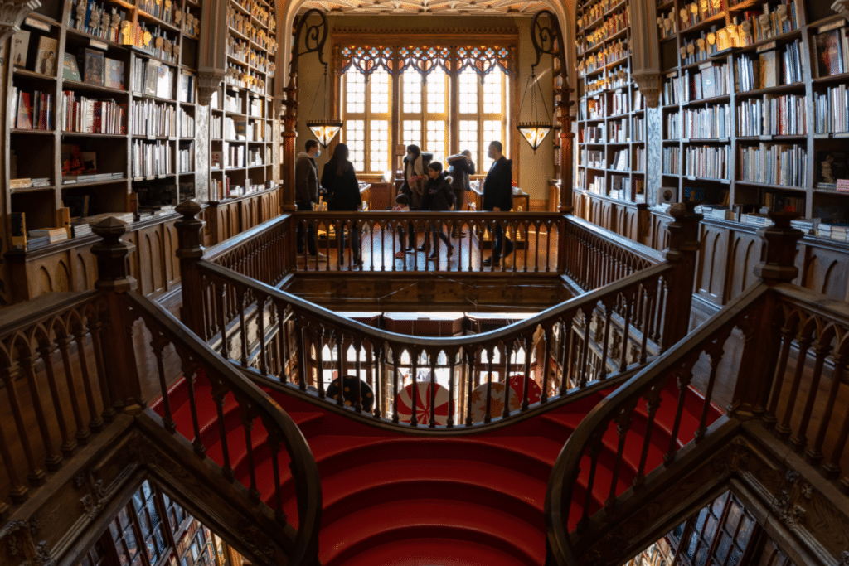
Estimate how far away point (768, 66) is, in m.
5.30
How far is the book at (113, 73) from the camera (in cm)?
540.2
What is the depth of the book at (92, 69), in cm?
509.0
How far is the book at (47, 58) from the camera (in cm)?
444.5
